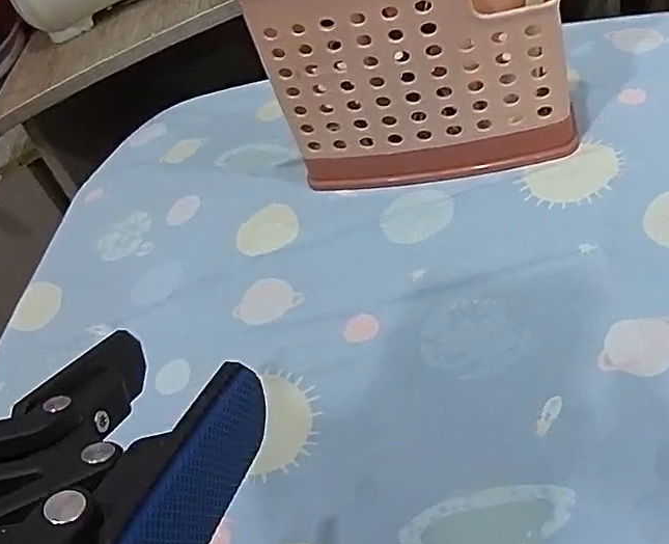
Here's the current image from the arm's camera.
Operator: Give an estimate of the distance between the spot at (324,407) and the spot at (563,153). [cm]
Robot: 21
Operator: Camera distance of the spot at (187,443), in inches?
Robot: 4
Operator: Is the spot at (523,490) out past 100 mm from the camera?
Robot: yep
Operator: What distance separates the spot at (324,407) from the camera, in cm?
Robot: 32
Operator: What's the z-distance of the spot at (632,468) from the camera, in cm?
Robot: 24
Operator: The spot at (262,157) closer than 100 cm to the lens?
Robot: yep
